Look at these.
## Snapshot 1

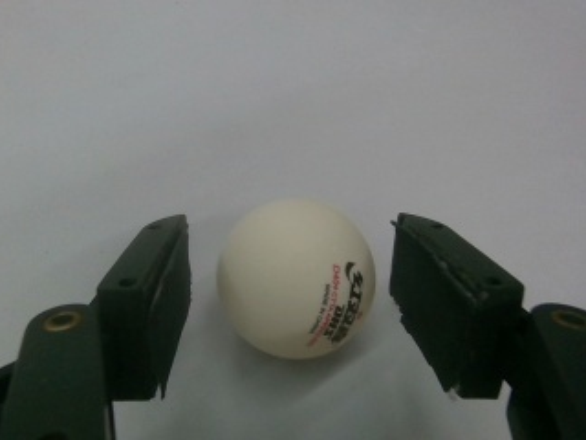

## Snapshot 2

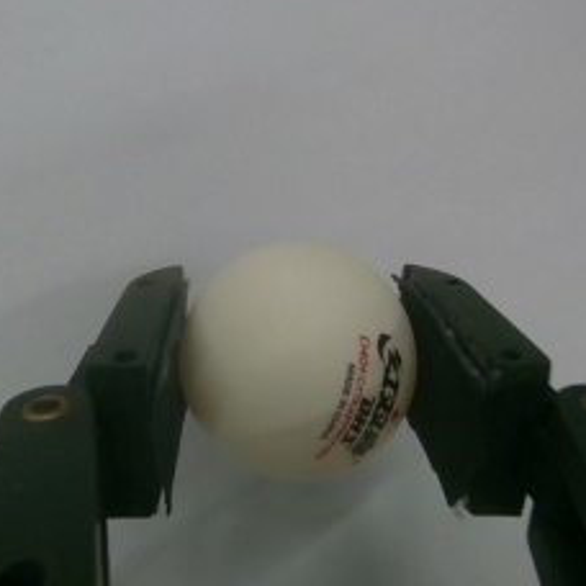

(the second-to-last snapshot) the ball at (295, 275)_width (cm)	4
